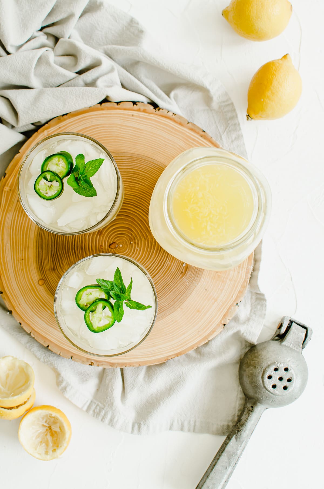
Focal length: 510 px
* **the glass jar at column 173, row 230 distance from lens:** 473 mm
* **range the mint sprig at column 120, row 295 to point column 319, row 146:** 326 mm
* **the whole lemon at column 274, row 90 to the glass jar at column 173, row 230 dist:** 216 mm
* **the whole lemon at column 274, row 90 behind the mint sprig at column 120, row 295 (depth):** 95 mm
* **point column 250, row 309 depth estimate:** 612 mm
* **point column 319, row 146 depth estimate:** 628 mm
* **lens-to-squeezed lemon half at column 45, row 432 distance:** 609 mm
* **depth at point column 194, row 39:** 617 mm
